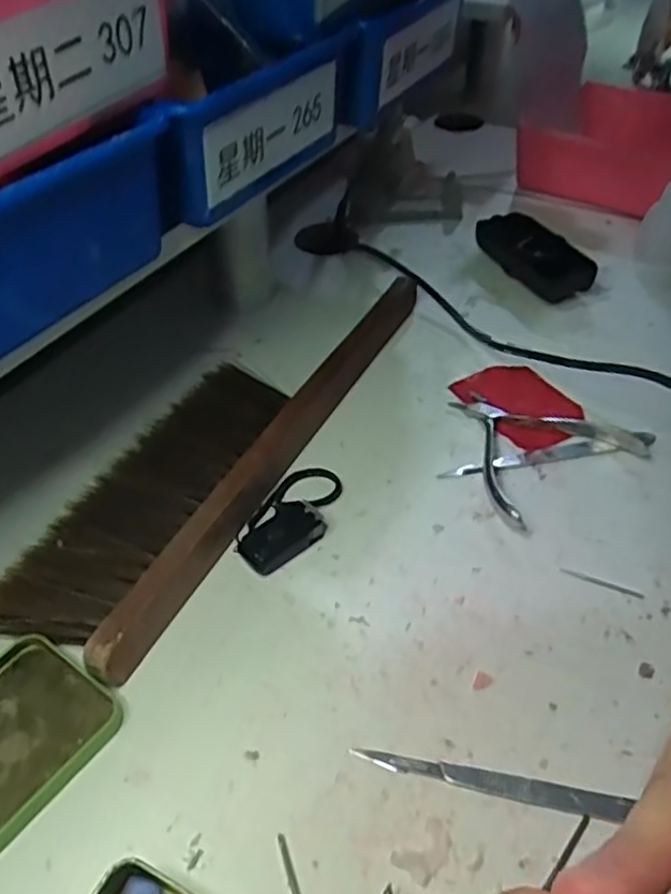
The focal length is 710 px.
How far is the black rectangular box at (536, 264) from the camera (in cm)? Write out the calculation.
Edge pixels: (481, 219), (584, 292)
Physical size across the line of sight ≈ 10.3 cm
Apparent size = √((584 − 481)² + (292 − 219)²) = 126 px
Depth = focal length × physical size / apparent size = 710 × 10.3 / 126 = 58.0 cm
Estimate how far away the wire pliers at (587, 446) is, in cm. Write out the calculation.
Edge pixels: (449, 402), (654, 441)
Physical size across the line of sight ≈ 12.7 cm
Apparent size = √((654 − 449)² + (441 − 402)²) = 209 px
Depth = focal length × physical size / apparent size = 710 × 12.7 / 209 = 43.1 cm
